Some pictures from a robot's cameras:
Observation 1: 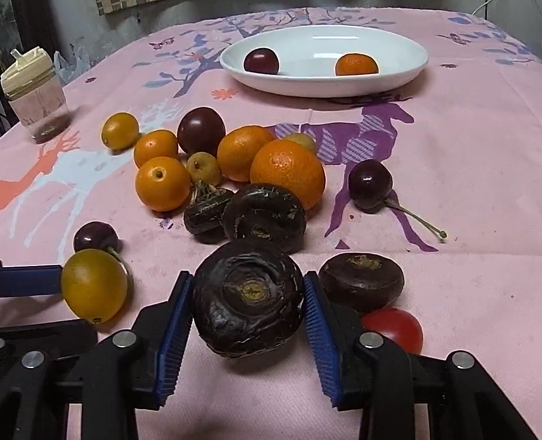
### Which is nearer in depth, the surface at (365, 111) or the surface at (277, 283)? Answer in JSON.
{"value": "surface at (277, 283)"}

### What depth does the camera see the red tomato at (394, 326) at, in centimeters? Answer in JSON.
{"value_cm": 10.9}

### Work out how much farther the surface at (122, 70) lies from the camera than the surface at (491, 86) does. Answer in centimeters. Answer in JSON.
{"value_cm": 20.6}

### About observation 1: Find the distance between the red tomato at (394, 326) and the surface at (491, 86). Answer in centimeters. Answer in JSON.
{"value_cm": 33.9}

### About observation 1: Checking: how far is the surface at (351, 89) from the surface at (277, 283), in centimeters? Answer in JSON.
{"value_cm": 22.0}

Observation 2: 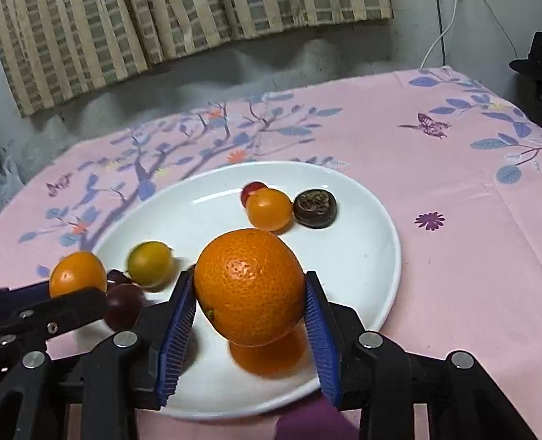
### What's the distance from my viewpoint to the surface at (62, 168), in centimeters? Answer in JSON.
{"value_cm": 54.3}

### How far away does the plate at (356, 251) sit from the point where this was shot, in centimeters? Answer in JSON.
{"value_cm": 23.8}

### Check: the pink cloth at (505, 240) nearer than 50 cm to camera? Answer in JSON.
{"value": true}

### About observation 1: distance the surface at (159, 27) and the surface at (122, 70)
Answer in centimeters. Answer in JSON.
{"value_cm": 91.1}

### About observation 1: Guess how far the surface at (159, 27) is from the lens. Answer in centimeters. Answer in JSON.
{"value_cm": 115.7}

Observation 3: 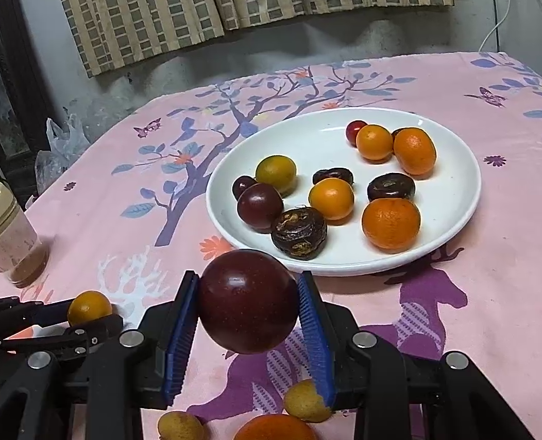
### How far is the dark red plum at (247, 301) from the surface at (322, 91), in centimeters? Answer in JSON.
{"value_cm": 48.0}

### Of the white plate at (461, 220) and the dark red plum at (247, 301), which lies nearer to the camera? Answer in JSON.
{"value": "dark red plum"}

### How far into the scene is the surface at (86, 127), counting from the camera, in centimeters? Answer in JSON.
{"value_cm": 111.6}

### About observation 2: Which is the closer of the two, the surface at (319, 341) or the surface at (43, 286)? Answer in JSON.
{"value": "surface at (319, 341)"}

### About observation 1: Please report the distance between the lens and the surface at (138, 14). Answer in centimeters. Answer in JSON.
{"value_cm": 111.8}

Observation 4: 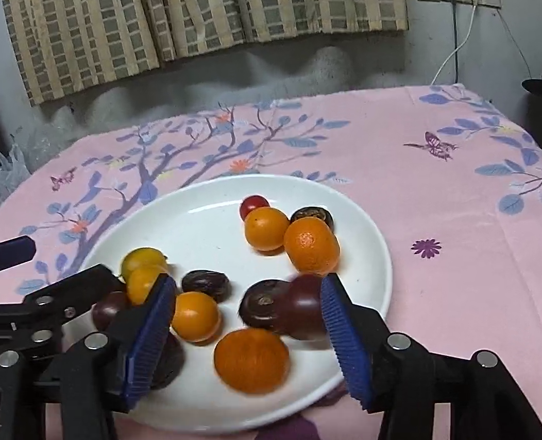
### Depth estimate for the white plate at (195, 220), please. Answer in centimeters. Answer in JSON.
{"value_cm": 32.0}

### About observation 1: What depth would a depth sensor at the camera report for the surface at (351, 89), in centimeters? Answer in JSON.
{"value_cm": 26.4}

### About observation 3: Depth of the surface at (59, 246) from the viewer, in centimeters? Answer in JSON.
{"value_cm": 33.2}

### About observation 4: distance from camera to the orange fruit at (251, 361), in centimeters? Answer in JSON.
{"value_cm": 15.8}

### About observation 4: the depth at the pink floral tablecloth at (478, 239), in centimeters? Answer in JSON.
{"value_cm": 23.3}

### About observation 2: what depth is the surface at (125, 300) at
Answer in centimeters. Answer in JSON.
{"value_cm": 19.8}

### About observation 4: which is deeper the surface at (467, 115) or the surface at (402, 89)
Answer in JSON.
{"value": "surface at (402, 89)"}

